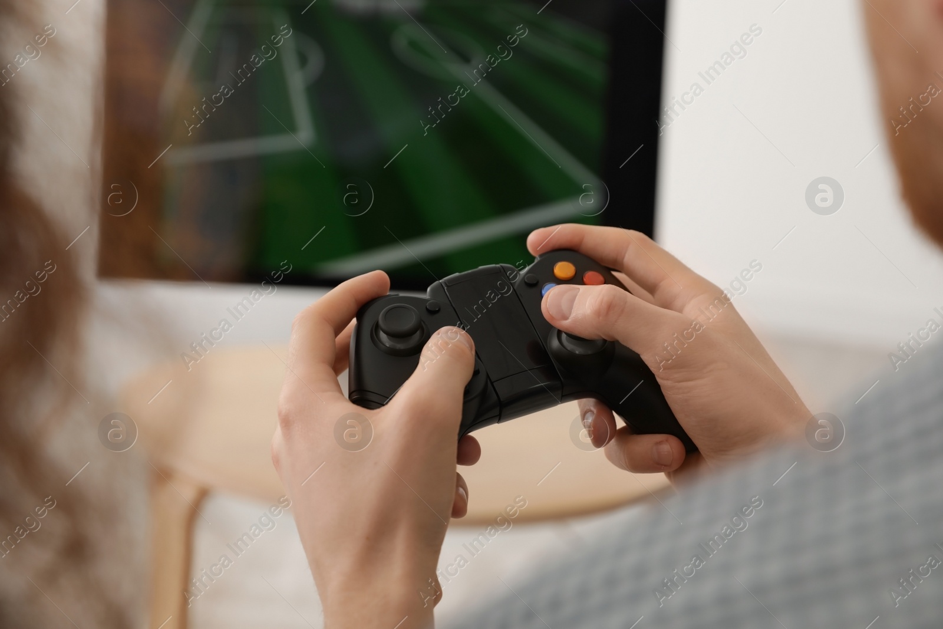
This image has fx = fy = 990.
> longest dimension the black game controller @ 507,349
Estimated 5.5 inches.
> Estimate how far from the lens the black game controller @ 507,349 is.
Around 18.1 inches.
